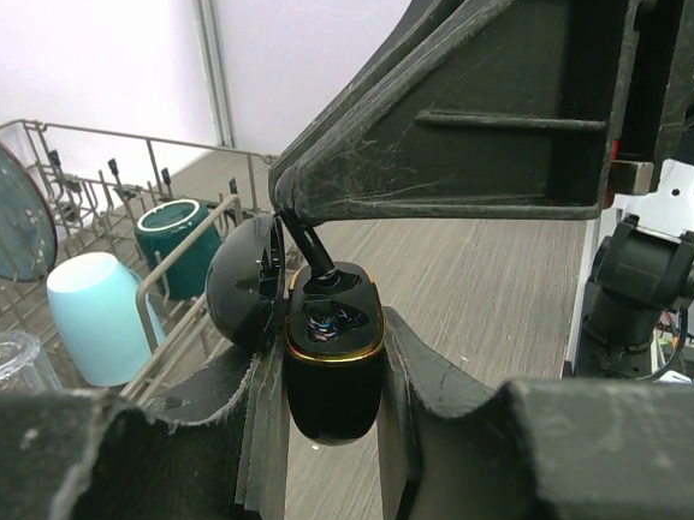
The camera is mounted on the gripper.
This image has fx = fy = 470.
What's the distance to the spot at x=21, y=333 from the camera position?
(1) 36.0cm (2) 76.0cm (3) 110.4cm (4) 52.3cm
1
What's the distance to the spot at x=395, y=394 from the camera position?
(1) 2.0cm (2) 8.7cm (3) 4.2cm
2
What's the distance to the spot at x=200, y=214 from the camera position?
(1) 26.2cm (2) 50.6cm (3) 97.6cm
2
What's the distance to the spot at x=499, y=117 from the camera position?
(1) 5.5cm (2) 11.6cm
2
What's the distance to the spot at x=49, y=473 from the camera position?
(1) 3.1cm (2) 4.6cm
1
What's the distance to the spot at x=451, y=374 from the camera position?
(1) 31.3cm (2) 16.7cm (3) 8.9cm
3
